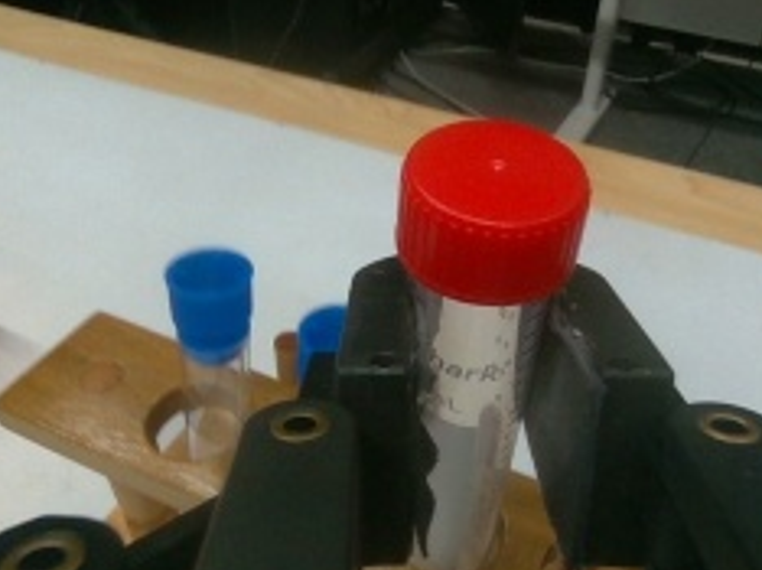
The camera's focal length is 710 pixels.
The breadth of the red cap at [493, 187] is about 1.7 centimeters.
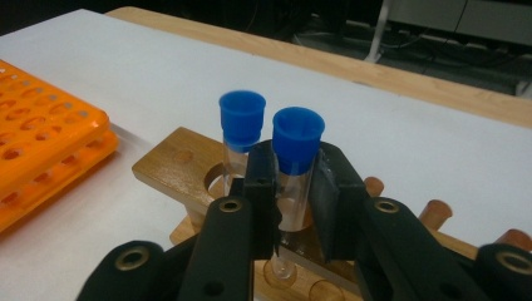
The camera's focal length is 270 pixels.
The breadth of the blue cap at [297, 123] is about 1.2 centimeters.
